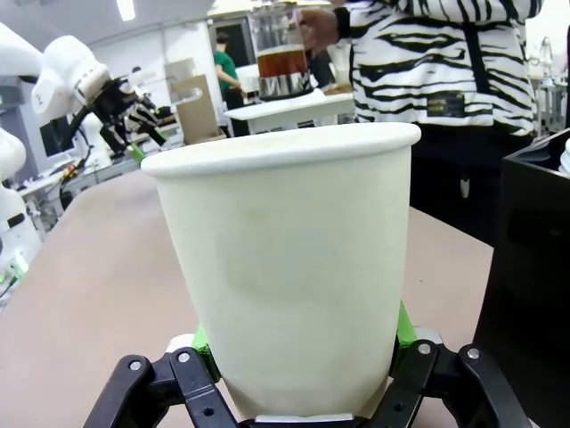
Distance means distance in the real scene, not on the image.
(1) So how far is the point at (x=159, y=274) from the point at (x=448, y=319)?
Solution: About 31.3 centimetres.
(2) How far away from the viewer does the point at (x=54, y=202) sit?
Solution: It's about 204.0 centimetres away.
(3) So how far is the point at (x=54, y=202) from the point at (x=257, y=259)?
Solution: Roughly 263.6 centimetres.
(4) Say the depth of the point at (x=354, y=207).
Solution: About 6.8 centimetres from the camera.
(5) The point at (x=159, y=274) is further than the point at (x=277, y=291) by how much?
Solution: Estimated 29.4 centimetres.
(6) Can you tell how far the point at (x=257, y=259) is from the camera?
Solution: Somewhere near 7.0 centimetres.
